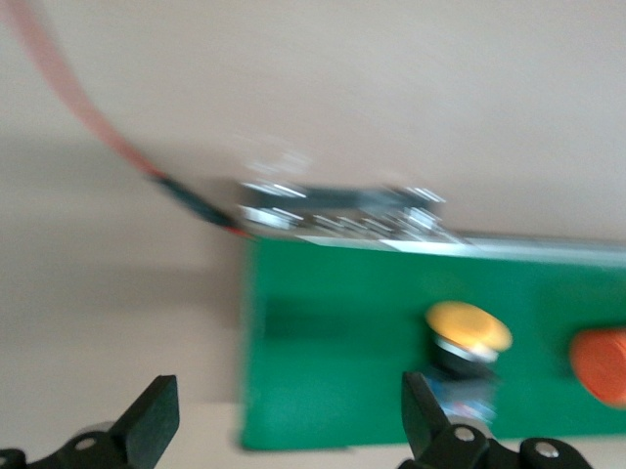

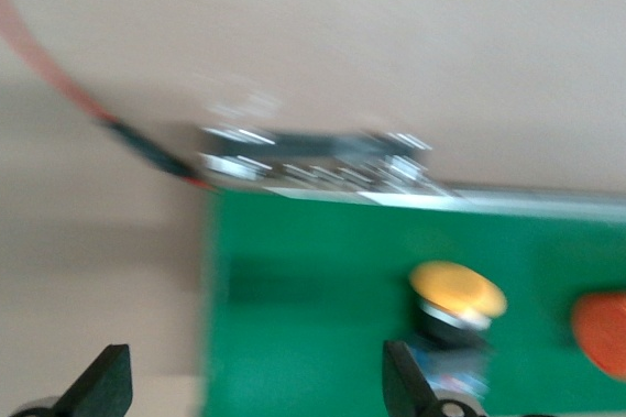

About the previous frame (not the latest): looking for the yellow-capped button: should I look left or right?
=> Right.
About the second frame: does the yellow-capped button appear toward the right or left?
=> Right.
